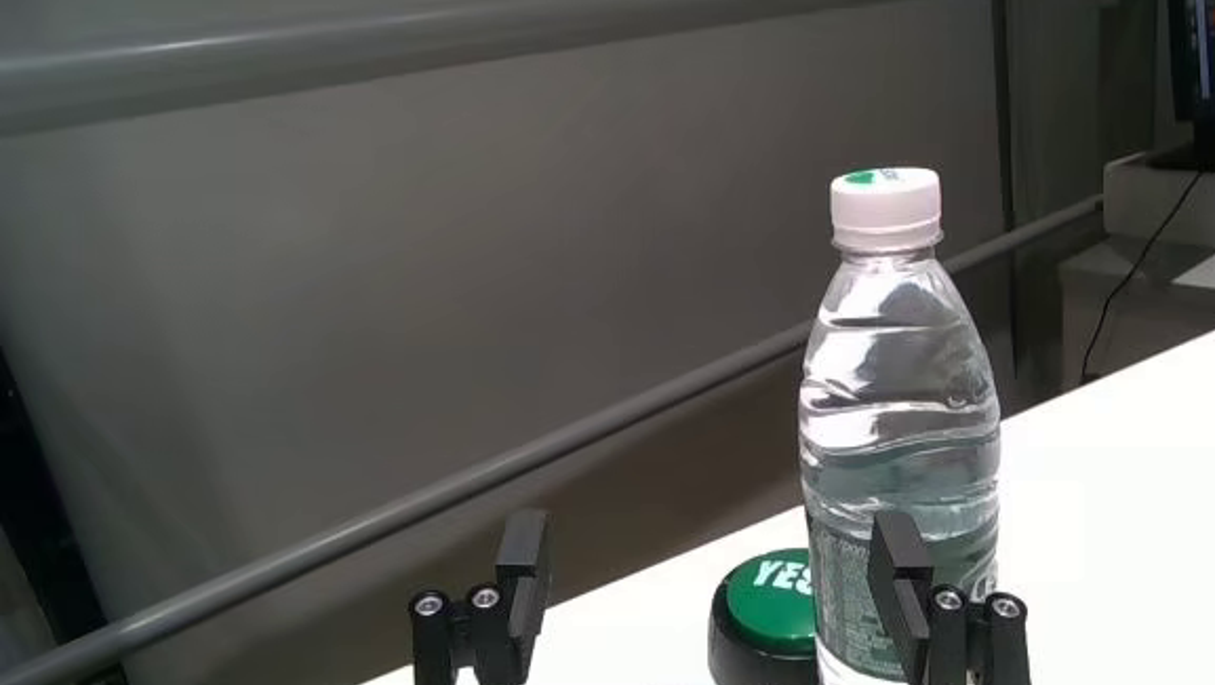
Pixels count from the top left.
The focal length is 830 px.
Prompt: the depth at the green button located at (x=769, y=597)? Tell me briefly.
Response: About 35.8 cm.

